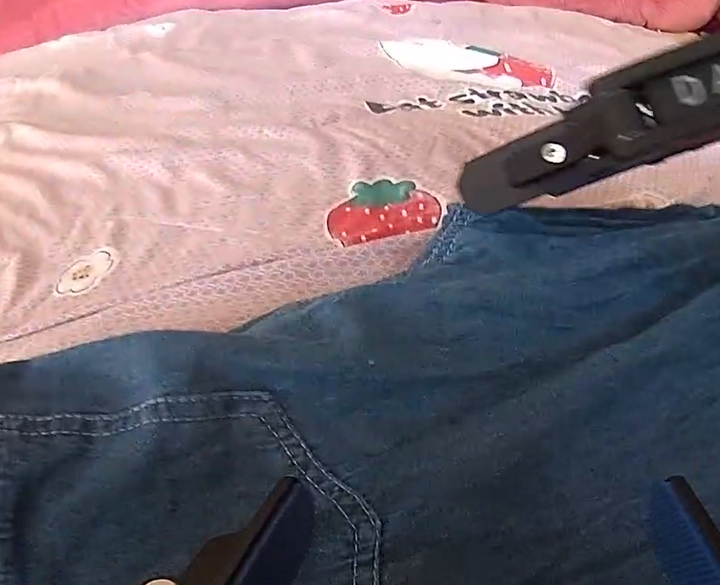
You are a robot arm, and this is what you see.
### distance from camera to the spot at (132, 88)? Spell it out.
Seventeen inches

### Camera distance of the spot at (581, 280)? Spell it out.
Eight inches

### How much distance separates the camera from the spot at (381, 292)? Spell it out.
Seven inches

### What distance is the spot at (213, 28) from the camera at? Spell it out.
Twenty-two inches

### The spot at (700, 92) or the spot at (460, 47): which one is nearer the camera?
The spot at (700, 92)

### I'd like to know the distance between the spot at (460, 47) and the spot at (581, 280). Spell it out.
Fourteen inches

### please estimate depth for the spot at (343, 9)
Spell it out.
Twenty-four inches

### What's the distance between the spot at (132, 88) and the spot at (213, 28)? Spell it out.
Seven inches

